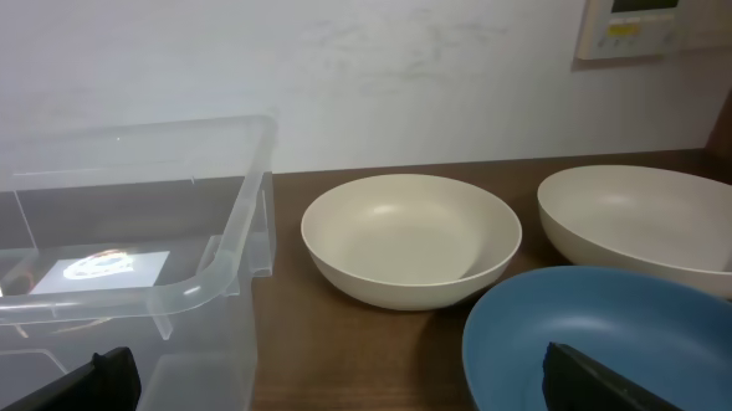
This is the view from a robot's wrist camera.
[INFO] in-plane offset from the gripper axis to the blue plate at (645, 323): right 0.224 metres; down 0.113 metres
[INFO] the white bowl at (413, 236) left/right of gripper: right
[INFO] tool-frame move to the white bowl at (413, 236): right 0.087 metres; down 0.126 metres; forward 0.322 metres
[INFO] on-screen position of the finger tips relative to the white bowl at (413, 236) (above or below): below
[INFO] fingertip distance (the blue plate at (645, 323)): 0.298 metres
